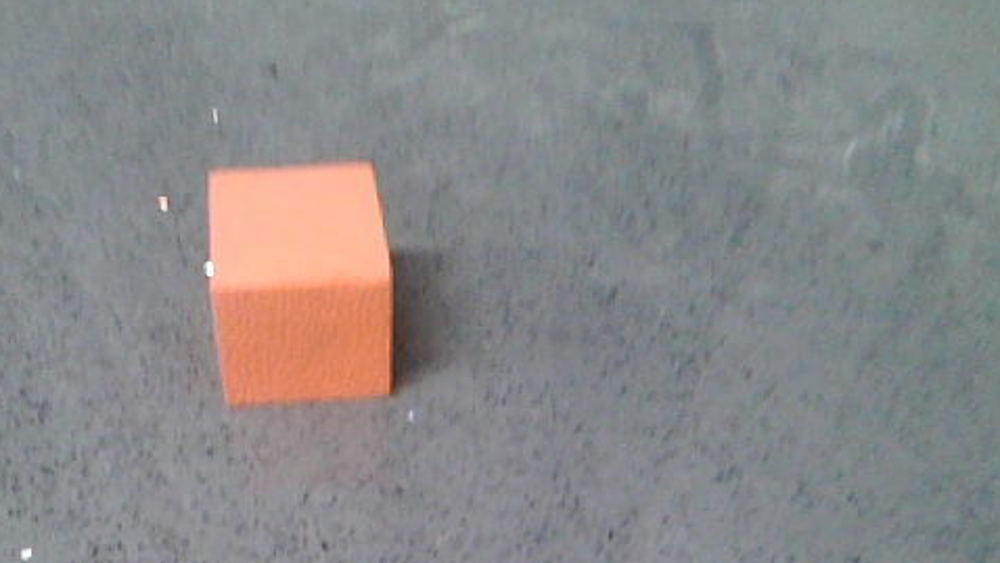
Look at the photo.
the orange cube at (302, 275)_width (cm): 5.8
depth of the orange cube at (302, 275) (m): 0.332
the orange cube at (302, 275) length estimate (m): 0.082
